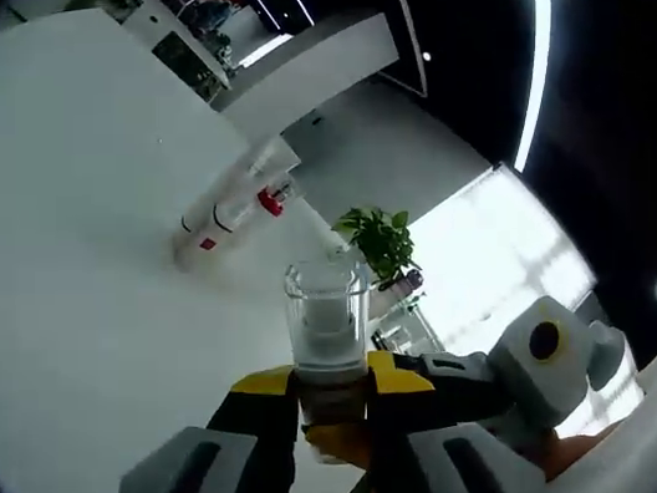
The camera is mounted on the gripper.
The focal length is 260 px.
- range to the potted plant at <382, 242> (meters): 1.06
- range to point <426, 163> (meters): 2.70
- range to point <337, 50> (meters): 2.17
